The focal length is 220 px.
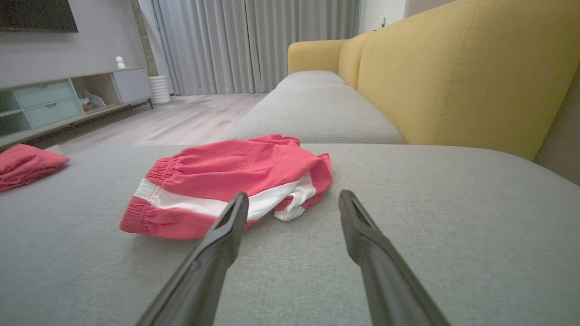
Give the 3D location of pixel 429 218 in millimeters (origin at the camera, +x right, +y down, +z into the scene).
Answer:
(156, 42, 249)

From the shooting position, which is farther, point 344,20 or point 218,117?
point 344,20

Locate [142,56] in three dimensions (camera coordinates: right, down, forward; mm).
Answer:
(-2069, -1741, 3046)

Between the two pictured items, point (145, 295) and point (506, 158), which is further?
point (506, 158)

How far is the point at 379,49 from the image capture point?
40.99 inches

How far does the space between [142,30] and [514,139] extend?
3814 millimetres

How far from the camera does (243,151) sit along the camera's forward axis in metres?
0.308

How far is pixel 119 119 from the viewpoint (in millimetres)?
2436

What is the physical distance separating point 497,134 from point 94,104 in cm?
312.0

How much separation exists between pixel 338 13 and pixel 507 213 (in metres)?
3.767

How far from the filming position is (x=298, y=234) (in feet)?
0.767

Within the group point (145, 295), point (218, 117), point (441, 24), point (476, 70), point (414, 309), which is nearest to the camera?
point (414, 309)

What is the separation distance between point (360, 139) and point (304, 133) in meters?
0.161

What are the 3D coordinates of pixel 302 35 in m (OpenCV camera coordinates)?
(0.178, -2.167, 3.285)

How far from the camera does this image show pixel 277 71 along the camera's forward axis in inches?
139.81

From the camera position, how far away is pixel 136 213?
0.202 m

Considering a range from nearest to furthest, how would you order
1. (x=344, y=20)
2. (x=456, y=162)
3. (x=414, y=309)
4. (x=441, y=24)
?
1. (x=414, y=309)
2. (x=456, y=162)
3. (x=441, y=24)
4. (x=344, y=20)

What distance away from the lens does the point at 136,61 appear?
9.652 ft

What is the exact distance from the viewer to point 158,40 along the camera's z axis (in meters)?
3.447

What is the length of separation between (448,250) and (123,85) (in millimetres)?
3128

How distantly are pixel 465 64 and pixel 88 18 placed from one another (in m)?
3.463

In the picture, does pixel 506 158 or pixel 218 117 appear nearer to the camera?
pixel 506 158

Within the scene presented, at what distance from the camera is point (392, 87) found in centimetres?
82.7
